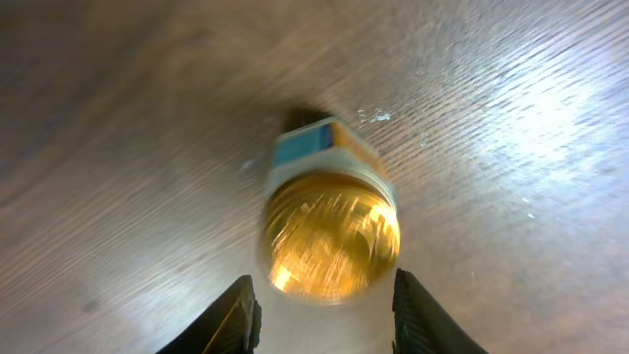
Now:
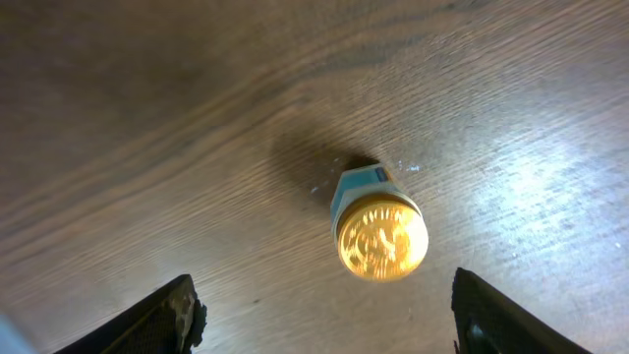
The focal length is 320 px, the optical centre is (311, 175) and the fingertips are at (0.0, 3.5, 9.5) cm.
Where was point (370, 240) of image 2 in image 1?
[307, 248]
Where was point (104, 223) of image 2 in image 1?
out of view
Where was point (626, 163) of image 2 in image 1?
out of view
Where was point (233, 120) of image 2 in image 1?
[104, 79]
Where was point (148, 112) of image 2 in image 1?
out of view
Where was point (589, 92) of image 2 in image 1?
out of view
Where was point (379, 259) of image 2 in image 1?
[325, 272]
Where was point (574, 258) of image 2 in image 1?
[613, 210]
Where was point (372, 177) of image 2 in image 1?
[314, 142]
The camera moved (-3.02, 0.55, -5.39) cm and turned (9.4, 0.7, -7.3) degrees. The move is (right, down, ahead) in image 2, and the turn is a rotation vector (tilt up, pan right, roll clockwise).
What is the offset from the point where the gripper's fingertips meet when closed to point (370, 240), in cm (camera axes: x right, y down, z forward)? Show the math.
Match in image 1: (307, 248)
Lens distortion: small
Corrected for the turn = (307, 248) rotated by (-9.4, -0.7, 7.3) degrees = (290, 304)
Parallax in x = 290 − 370 = -80 px
Pixels from centre = 290 − 311 = -21 px
Depth = (focal length × move right − pixels from centre × move ahead) ÷ parallax = (320 × (-3.02) − (-21) × (-5.39)) ÷ (-80) = (-966.4 − 113.19) ÷ (-80) = -1079.59 ÷ (-80) = 13.5 cm
Right of the camera = (x − centre x) × depth ÷ focal length = (370 − 311) × 13.5 ÷ 320 = 2.5 cm
Down from the camera = (y − centre y) × depth ÷ focal length = (240 − 175) × 13.5 ÷ 320 = 2.7 cm
Offset = (right, down, depth) − fingertips = (2.5, 2.7, 13.5) − (0.0, 3.5, 9.5) = (2.5, -0.8, 4.0) cm
Between the fingers? no
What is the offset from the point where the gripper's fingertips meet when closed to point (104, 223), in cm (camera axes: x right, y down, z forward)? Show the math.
Match in image 1: out of view, so can't triangulate
Estimated depth ≈ 19.9 cm
Right of the camera = (x − centre x) × depth ÷ focal length = (104 − 311) × 19.9 ÷ 320 = -12.9 cm
Down from the camera = (y − centre y) × depth ÷ focal length = (223 − 175) × 19.9 ÷ 320 = 3.0 cm
Offset = (right, down, depth) − fingertips = (-12.9, 3.0, 19.9) − (0.0, 3.5, 9.5) = (-12.9, -0.5, 10.4) cm
Between the fingers? no
